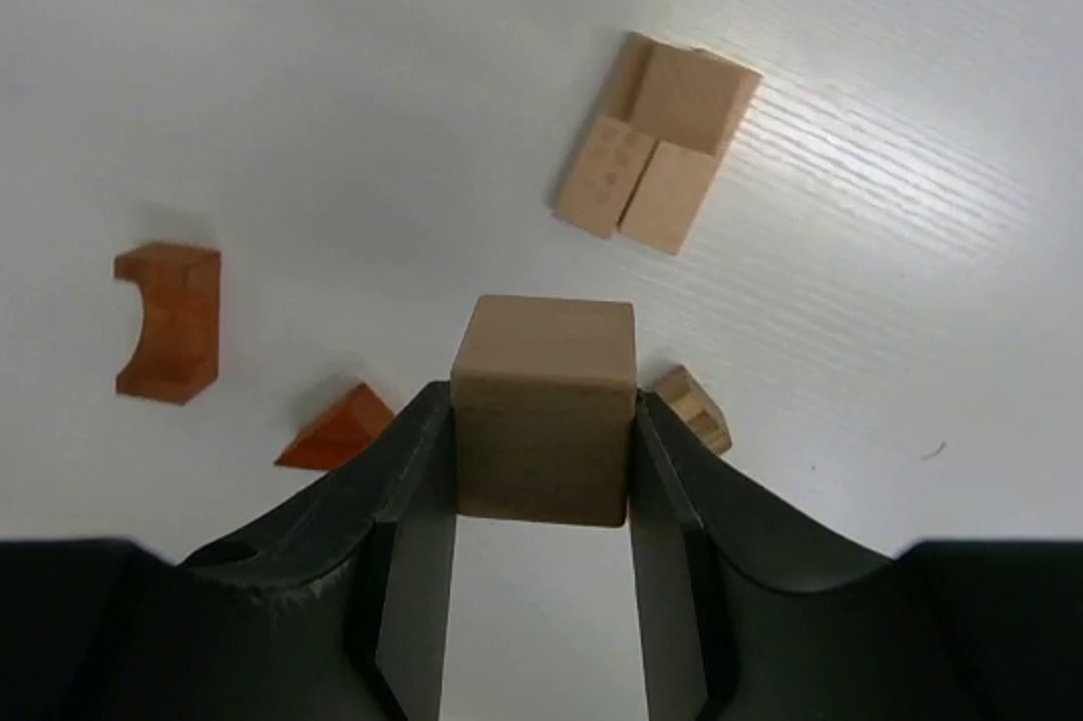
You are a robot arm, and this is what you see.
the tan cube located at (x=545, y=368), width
Close to 2.9cm.
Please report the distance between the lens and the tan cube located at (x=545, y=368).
The camera is 12.9cm from the tan cube located at (x=545, y=368).
